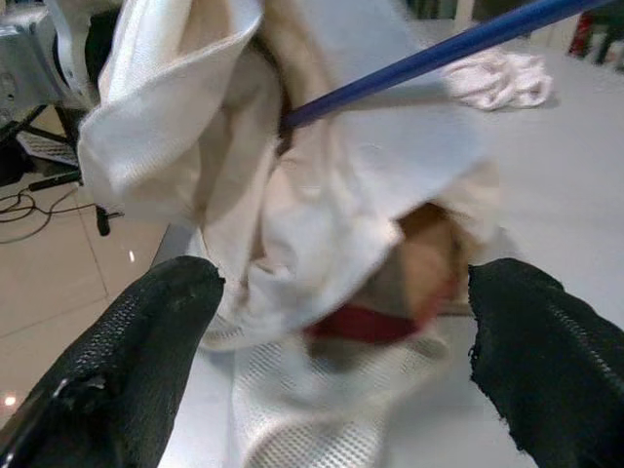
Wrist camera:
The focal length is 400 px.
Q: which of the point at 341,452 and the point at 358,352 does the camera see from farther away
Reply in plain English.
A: Comparing the point at 341,452 with the point at 358,352, the object at greater depth is the point at 358,352.
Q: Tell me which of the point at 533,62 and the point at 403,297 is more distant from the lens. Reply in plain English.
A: Between the point at 533,62 and the point at 403,297, the object deeper in the scene is the point at 533,62.
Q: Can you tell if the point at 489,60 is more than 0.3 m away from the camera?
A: Yes
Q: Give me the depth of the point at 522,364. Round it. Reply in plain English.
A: The picture puts the point at 522,364 at a depth of 0.08 m.
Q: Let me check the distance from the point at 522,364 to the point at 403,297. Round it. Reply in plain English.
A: The distance separating the point at 522,364 and the point at 403,297 is roughly 0.12 m.
